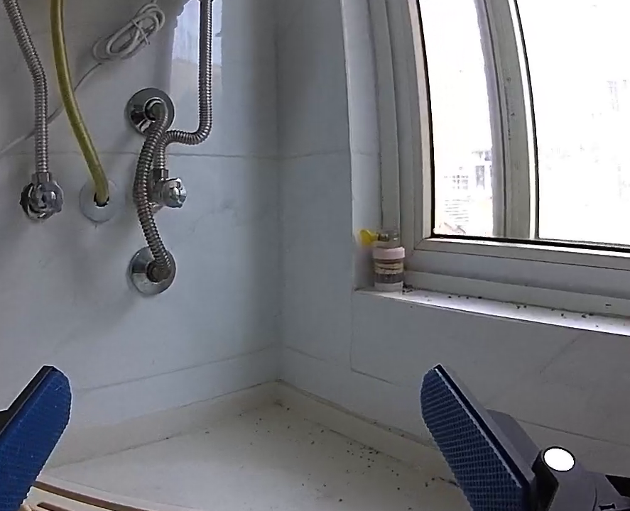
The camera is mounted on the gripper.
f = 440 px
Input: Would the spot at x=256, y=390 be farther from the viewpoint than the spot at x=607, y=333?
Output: yes
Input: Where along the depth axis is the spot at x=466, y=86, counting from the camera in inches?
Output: 21.9
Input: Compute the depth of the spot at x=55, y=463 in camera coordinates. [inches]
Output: 17.5
